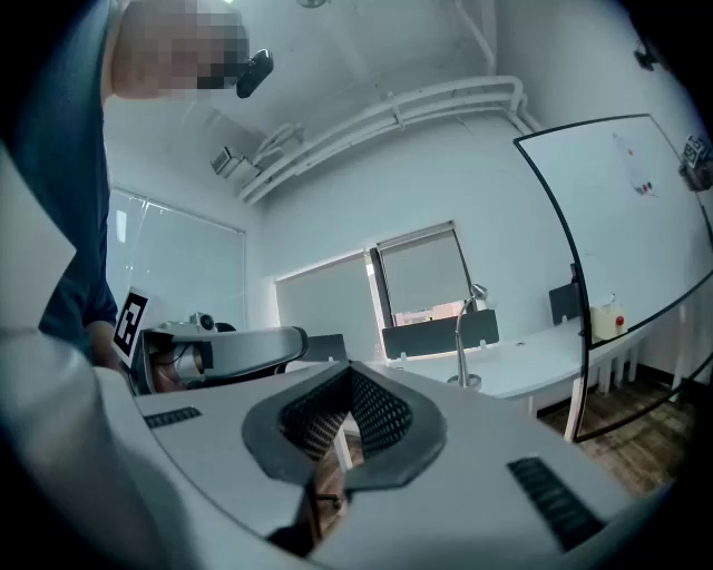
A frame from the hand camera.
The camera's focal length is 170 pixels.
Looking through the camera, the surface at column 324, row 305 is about 1.71m away.
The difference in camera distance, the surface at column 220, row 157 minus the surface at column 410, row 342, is 0.27m.
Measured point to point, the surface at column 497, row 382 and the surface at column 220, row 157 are 3.24m apart.
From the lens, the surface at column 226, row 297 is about 1.53m away.
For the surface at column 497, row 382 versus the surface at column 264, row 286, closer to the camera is the surface at column 497, row 382.
